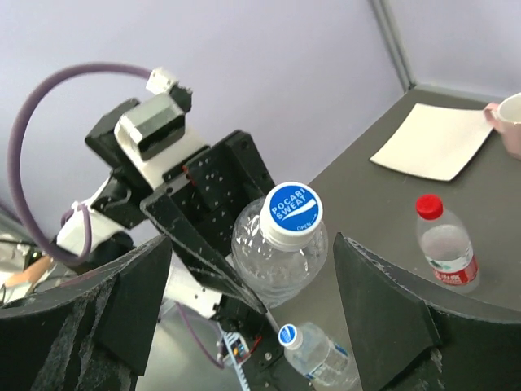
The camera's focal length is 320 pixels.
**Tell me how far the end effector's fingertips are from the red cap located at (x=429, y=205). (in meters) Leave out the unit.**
0.340

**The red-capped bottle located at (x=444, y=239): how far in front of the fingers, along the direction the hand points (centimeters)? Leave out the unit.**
15.3

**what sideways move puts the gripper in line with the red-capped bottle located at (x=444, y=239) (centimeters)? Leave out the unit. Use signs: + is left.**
-25.5

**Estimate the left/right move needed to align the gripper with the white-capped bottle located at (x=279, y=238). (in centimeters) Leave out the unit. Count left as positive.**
-1.3

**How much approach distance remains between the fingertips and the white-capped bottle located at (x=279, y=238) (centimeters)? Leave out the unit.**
0.7

